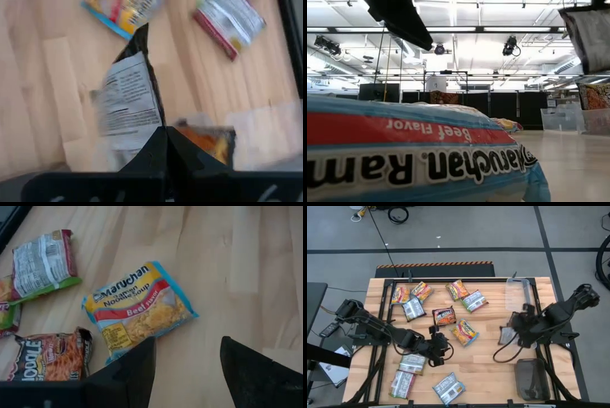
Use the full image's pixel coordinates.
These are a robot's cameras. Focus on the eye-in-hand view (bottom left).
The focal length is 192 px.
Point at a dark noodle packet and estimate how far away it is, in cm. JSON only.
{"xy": [48, 357], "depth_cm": 24.2}
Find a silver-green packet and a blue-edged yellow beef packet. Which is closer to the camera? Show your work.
Silver-green packet: at (42, 262), depth ~ 31.9 cm
Blue-edged yellow beef packet: at (136, 306), depth ~ 25.8 cm
Comparison: 25.8 < 31.9
Closer: blue-edged yellow beef packet
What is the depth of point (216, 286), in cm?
29.0
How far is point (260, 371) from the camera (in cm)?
6.7
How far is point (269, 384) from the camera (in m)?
0.062
